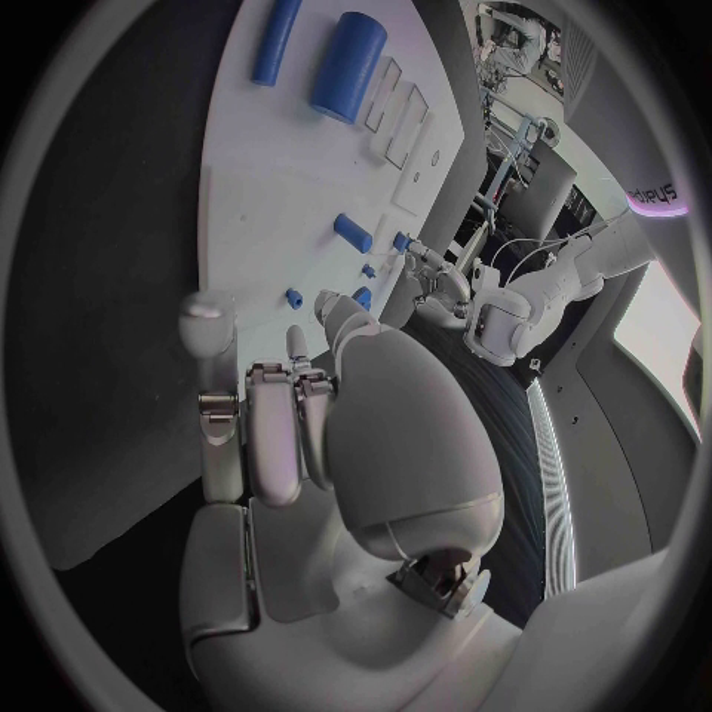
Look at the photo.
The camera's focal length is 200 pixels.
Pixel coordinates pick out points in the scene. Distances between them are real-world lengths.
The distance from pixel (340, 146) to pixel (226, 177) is 9.8 cm.
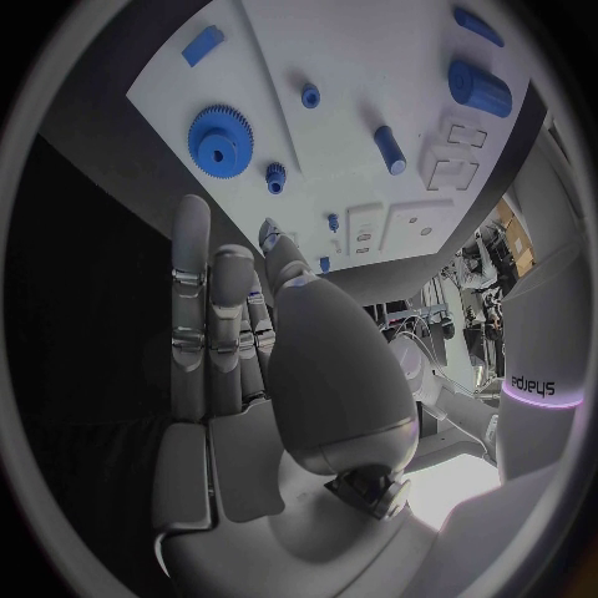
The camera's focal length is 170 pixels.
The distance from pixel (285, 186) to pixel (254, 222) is 6.8 cm.
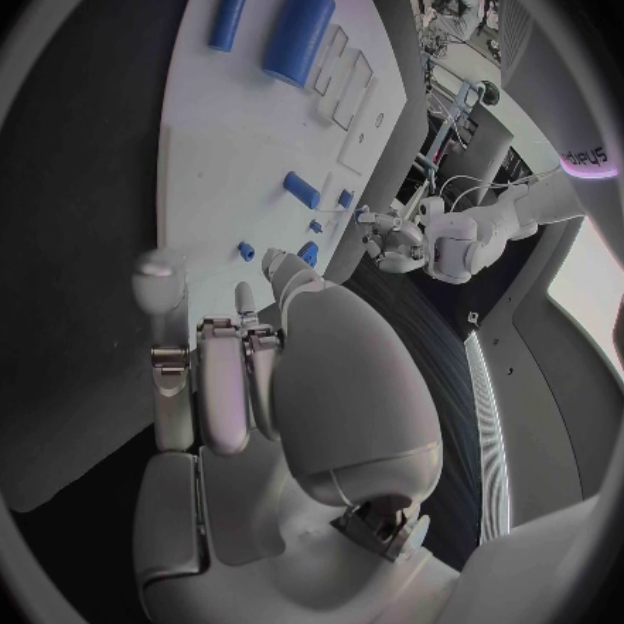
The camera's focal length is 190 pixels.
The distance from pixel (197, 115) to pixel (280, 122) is 7.9 cm.
